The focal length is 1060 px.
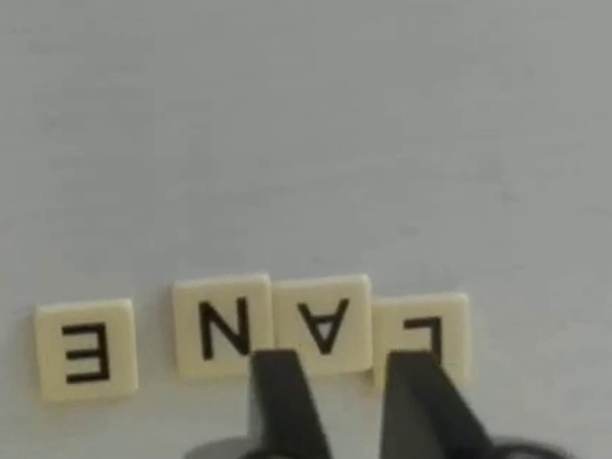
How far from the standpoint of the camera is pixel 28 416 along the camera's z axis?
196mm

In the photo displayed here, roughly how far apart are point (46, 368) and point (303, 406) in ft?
0.22

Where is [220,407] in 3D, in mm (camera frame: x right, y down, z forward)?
(-17, 35, 204)

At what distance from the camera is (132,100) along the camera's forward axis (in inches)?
7.49

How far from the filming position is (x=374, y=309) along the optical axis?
8.05 inches

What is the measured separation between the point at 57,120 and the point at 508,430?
10.9 cm

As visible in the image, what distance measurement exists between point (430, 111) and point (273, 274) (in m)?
0.04

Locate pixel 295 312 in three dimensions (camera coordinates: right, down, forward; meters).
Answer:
(-0.002, 0.016, 0.201)

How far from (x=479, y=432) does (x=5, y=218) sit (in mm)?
95

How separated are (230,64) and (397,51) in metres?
0.03

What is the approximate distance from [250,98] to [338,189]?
0.079 ft

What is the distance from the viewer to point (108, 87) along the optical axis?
0.19 meters

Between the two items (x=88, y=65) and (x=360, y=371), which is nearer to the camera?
(x=88, y=65)

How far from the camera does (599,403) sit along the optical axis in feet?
0.73

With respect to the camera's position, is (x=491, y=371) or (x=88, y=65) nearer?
(x=88, y=65)

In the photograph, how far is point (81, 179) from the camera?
0.626 feet

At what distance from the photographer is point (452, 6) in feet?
0.66

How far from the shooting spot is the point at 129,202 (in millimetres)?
193

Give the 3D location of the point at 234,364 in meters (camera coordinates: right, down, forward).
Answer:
(-0.014, 0.026, 0.201)

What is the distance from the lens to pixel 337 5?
7.69 inches
